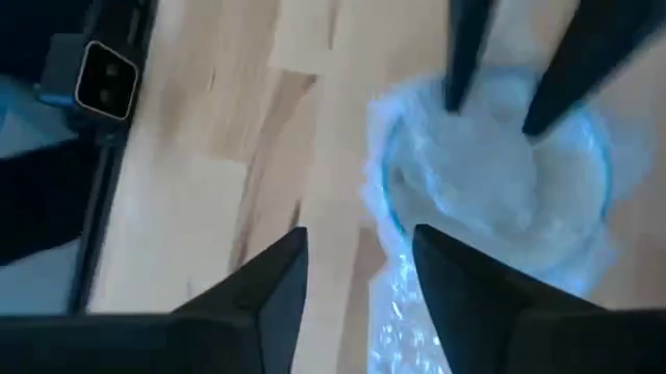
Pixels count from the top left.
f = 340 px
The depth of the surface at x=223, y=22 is 268 mm.
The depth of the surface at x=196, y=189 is 253 mm.
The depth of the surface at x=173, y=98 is 263 mm.
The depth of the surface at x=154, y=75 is 266 mm.
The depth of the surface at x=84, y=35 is 220 mm.
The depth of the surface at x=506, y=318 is 61 mm.
